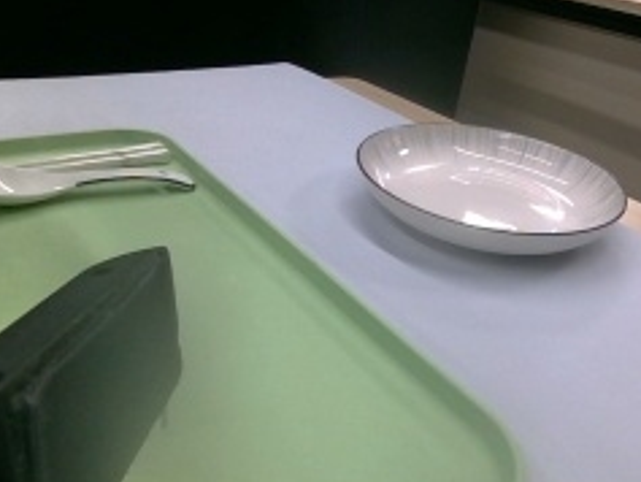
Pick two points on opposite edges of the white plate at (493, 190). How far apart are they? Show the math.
Physical size: about 16.6 cm
Edge pixels: (361, 164), (618, 216)
Size in pixels = sqrt((618 - 361)^2 + (216 - 164)^2) = 262 px
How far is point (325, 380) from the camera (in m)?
0.240
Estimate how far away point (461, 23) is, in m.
1.295
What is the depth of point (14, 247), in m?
0.301
